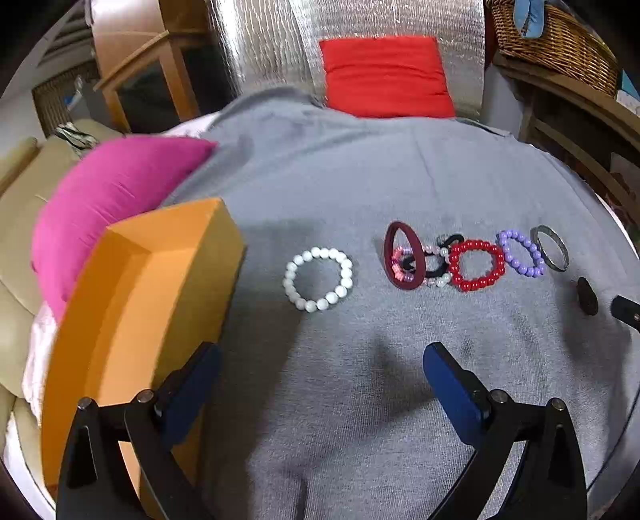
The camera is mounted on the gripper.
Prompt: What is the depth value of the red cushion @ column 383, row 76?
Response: 54.6 cm.

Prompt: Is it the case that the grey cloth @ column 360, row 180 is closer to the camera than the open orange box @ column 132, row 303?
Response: No.

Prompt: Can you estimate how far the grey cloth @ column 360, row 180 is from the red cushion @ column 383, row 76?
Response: 55.4 cm.

